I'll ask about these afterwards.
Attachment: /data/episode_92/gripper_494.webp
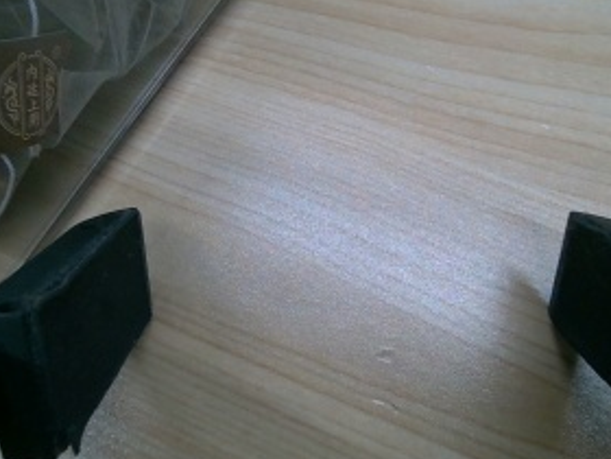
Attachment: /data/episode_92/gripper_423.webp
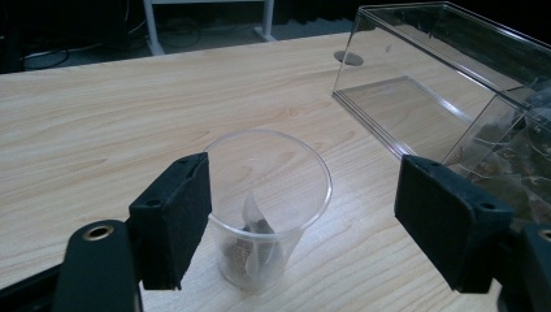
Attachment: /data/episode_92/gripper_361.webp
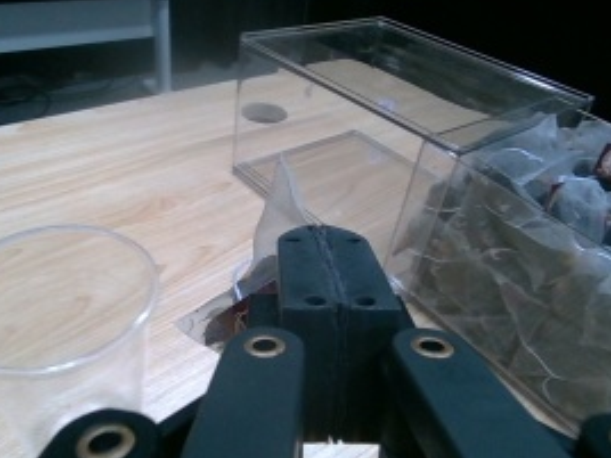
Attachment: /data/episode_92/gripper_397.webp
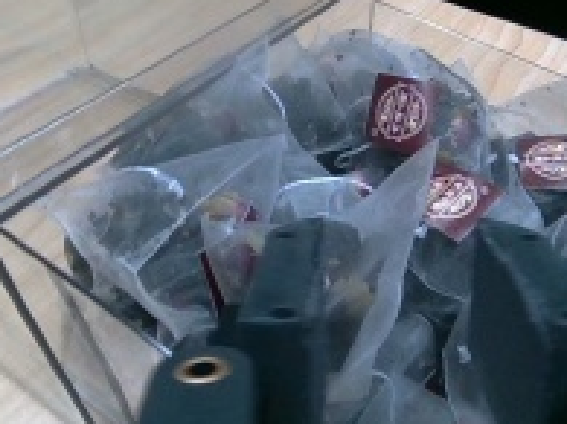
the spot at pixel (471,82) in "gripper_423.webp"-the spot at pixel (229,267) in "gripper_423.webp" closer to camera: the spot at pixel (229,267) in "gripper_423.webp"
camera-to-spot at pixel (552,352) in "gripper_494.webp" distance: 9.6 centimetres
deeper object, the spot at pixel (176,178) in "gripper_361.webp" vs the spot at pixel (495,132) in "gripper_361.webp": the spot at pixel (176,178) in "gripper_361.webp"
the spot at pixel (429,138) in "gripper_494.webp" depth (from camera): 11.8 centimetres
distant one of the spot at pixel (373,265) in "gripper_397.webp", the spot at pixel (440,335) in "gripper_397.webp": the spot at pixel (440,335) in "gripper_397.webp"
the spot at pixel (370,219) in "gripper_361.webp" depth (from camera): 30.9 centimetres
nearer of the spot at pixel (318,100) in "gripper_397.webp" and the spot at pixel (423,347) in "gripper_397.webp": the spot at pixel (423,347) in "gripper_397.webp"
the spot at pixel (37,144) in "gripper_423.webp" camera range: 25.4 centimetres
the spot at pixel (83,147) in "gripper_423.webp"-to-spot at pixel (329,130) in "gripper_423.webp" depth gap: 6.3 centimetres
